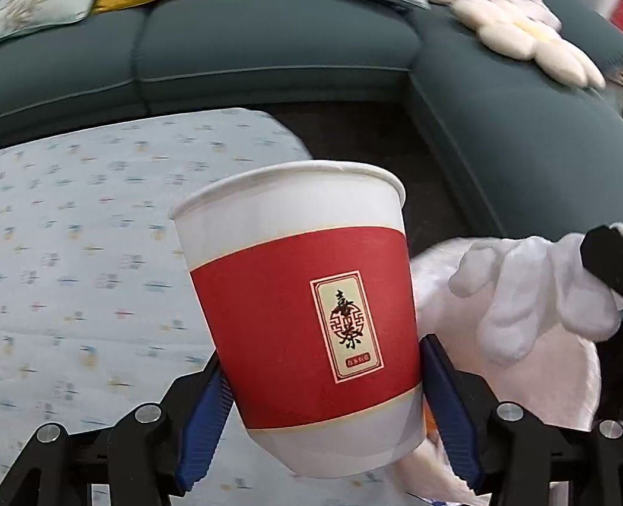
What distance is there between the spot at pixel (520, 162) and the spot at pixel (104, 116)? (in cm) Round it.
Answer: roughly 91 centimetres
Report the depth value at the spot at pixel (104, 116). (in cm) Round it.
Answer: roughly 74 centimetres
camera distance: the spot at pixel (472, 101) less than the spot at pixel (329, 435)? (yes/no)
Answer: no
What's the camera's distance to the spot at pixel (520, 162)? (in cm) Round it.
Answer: roughly 57 centimetres
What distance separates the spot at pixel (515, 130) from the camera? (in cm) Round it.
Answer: roughly 60 centimetres
